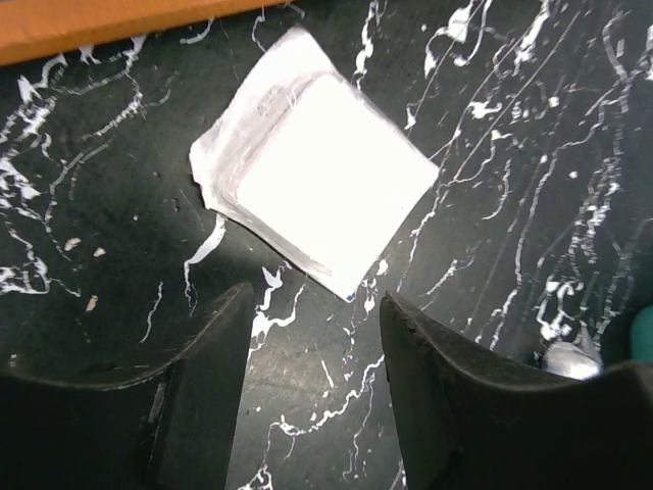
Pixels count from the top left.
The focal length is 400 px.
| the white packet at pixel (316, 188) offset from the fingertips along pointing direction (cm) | 7.5 |
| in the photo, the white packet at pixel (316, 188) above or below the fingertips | above |
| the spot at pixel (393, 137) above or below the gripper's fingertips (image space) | above |
